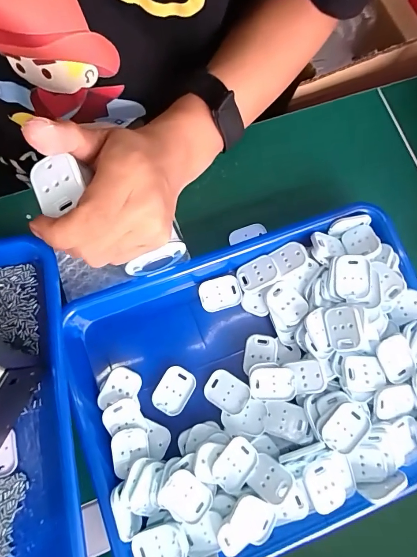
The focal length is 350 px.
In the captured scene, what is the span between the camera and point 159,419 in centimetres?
30.8

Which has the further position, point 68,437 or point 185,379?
point 185,379

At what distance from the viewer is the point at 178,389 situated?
317mm

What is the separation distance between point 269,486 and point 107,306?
0.206 metres

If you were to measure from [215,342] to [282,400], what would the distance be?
7.9 centimetres

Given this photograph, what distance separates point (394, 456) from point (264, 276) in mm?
188

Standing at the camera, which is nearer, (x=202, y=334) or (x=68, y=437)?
(x=68, y=437)

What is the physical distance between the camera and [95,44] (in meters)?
0.258

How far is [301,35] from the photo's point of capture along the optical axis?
0.975ft

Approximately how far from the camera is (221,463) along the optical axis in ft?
0.944

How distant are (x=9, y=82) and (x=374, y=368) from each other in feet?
1.292

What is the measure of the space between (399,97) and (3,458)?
55.3cm

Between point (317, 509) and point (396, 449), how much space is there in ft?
0.277

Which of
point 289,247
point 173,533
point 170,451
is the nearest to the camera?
point 173,533

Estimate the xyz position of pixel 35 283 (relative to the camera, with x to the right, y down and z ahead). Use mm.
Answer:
(-165, 5, 330)

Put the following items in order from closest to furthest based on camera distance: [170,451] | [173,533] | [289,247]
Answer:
[173,533]
[170,451]
[289,247]

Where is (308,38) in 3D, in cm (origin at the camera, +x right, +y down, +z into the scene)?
(8.7, -20.8, 30.1)

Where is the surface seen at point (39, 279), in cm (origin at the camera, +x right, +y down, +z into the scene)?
(-15.9, 0.1, 32.9)

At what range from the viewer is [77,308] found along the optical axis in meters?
0.306

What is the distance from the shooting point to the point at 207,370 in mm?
323

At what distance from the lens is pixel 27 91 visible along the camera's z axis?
0.292 m

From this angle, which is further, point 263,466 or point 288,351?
point 288,351

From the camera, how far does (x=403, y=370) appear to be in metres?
0.311
